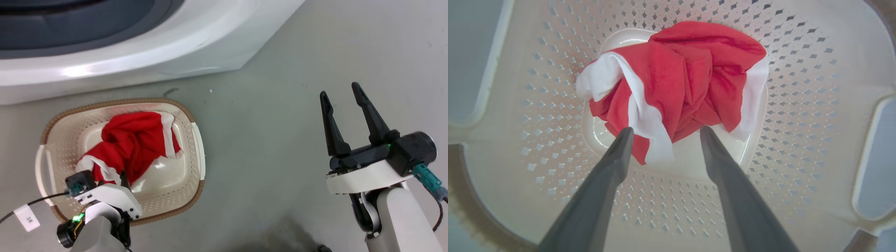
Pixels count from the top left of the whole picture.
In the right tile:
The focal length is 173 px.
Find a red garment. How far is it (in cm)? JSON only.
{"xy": [689, 70], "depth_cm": 17.7}
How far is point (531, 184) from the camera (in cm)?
13.8
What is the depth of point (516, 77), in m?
0.129
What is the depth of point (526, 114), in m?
0.144
